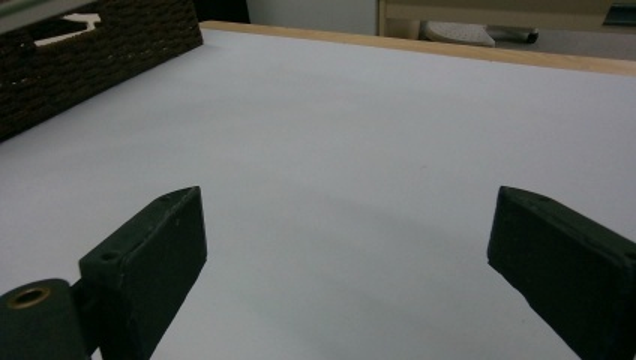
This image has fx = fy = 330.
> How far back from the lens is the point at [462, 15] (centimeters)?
130.2
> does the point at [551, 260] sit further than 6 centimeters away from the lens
Yes
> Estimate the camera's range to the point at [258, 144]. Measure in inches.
12.1
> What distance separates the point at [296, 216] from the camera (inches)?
9.3
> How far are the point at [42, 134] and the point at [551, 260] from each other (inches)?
18.5
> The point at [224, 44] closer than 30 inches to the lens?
Yes
